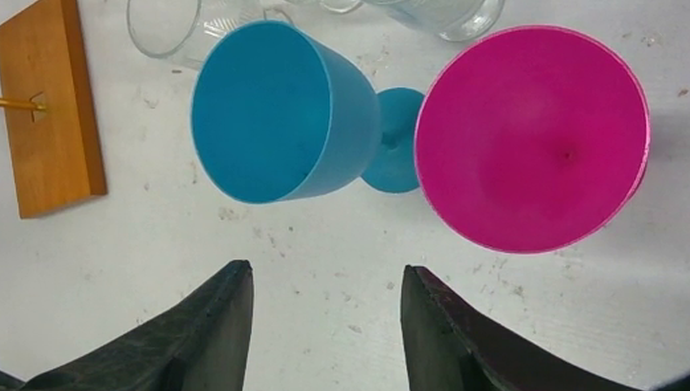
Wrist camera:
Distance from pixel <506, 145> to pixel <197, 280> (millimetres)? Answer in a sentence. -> The distance of pixel <197, 280> from pixel <506, 145> is about 353 millimetres.
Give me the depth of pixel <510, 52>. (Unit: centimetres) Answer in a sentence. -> Pixel <510, 52> lies at roughly 21.6 centimetres from the camera.
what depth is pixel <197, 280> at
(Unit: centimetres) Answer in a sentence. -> Pixel <197, 280> is at a depth of 50.7 centimetres.
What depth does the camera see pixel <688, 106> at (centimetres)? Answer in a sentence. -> Seen from the camera, pixel <688, 106> lies at a depth of 32.7 centimetres.
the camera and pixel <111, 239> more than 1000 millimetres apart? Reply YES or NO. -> NO
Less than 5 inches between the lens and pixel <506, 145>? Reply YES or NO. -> NO
